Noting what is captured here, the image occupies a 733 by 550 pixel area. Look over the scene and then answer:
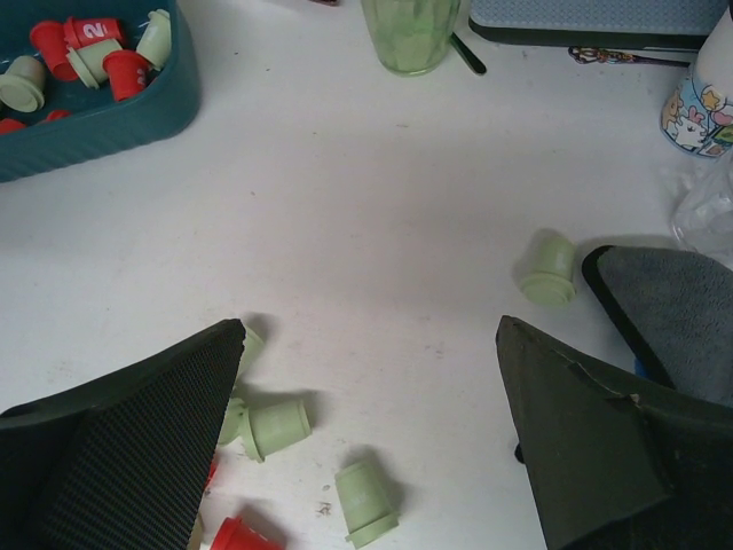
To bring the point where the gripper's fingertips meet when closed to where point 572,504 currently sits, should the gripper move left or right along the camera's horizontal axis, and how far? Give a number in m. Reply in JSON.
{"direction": "right", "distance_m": 0.048}

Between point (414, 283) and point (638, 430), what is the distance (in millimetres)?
262

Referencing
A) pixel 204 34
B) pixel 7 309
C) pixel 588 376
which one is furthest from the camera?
pixel 204 34

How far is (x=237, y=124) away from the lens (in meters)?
0.388

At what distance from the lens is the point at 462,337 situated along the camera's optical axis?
316mm

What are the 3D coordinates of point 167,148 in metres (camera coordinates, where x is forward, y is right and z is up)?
(0.389, -0.176, 0.112)

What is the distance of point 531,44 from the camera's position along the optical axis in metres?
0.376

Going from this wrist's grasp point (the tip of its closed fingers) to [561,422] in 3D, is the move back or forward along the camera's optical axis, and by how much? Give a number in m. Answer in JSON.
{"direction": "back", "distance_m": 0.050}

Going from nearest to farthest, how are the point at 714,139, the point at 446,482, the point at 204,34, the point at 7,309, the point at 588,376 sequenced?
1. the point at 588,376
2. the point at 446,482
3. the point at 714,139
4. the point at 7,309
5. the point at 204,34

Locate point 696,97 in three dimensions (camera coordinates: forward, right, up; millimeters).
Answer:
(299, 220, 121)

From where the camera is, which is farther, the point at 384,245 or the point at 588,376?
the point at 384,245

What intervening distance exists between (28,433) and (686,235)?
36.2 centimetres

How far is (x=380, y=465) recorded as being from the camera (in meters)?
0.297

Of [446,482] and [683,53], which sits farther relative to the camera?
[683,53]

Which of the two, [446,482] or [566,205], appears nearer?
[446,482]

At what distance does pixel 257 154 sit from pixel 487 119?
19.2 centimetres

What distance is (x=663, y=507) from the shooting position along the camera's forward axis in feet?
0.213

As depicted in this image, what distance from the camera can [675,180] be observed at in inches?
13.16

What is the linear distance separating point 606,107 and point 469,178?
12.7 cm

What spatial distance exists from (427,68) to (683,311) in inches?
10.43

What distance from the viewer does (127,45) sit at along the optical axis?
417 mm

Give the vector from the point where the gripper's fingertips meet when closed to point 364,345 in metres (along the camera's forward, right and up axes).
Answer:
(0.173, 0.002, -0.030)

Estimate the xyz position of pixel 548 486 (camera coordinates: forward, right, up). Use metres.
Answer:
(0.108, 0.043, -0.050)

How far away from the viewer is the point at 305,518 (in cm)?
29.3

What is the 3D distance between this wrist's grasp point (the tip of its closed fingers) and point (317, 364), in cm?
18.0

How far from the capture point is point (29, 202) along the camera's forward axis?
1.273ft

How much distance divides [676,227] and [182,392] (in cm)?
33.9
